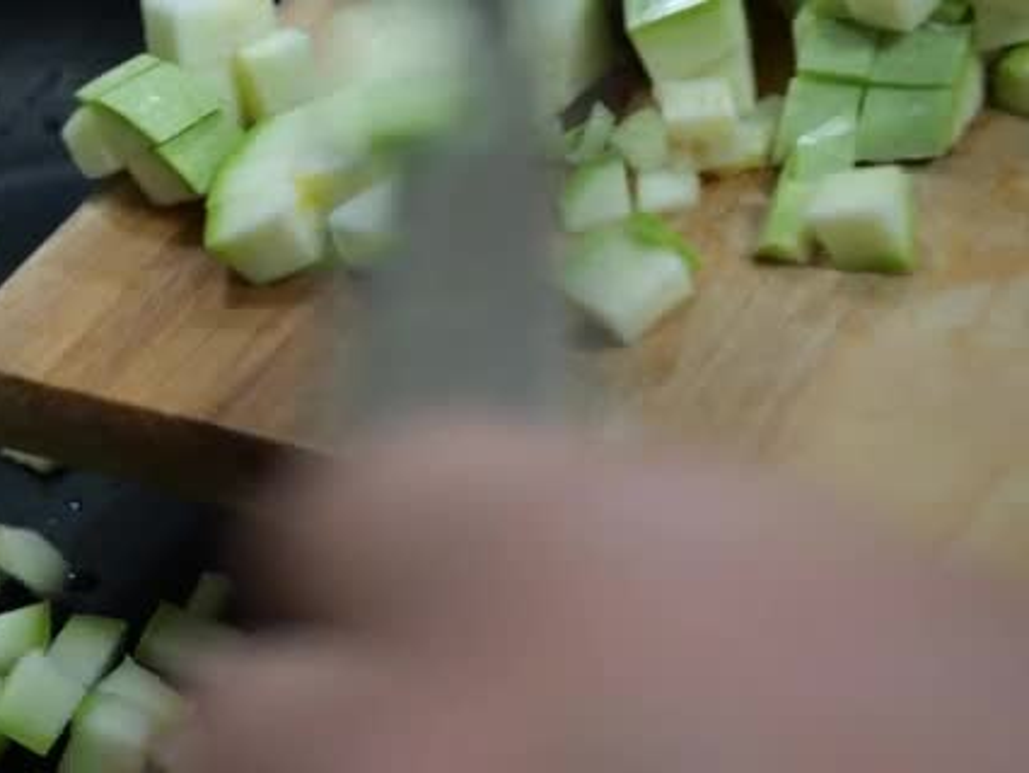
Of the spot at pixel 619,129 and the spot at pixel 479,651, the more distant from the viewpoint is the spot at pixel 619,129.
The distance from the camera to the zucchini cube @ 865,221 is 34.8 cm.
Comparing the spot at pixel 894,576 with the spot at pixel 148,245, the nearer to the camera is the spot at pixel 894,576.
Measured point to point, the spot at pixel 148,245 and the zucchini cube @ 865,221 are 9.1 cm apart.
